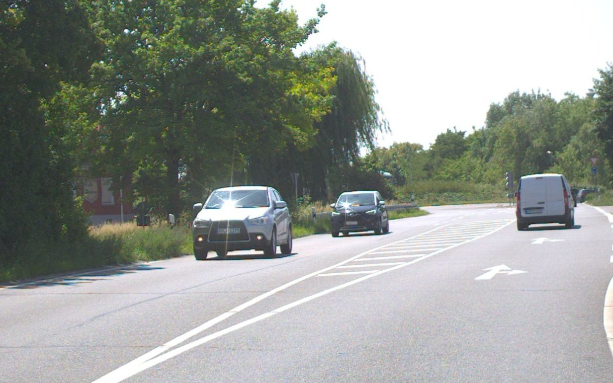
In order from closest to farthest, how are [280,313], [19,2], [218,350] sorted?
[218,350] → [280,313] → [19,2]

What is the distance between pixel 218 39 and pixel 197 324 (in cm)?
4877

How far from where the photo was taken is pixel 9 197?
33.2 metres

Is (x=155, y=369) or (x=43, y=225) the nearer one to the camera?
(x=155, y=369)

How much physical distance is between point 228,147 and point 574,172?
17815 mm

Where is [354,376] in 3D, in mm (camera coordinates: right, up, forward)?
(364, -1409, 13018)

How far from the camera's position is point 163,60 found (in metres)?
65.3

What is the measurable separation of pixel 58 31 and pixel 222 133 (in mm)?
40364

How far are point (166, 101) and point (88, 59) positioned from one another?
1339 inches

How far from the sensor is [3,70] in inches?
1324

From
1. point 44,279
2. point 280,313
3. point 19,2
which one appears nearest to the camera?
point 280,313

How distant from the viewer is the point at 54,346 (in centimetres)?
1531

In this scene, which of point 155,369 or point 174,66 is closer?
point 155,369

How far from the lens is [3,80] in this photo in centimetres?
3185

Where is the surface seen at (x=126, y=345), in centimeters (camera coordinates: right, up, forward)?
(-162, -138, 1532)

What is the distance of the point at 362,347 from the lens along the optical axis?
1510cm

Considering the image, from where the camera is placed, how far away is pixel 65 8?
3171cm

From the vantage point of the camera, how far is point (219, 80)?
67543 millimetres

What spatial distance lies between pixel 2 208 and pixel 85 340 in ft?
54.9

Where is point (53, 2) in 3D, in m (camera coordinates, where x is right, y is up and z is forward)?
(-4.68, 3.49, 31.64)

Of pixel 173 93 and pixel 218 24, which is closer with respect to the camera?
pixel 218 24

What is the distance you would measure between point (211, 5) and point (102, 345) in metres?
54.4

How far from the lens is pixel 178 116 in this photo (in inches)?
2636
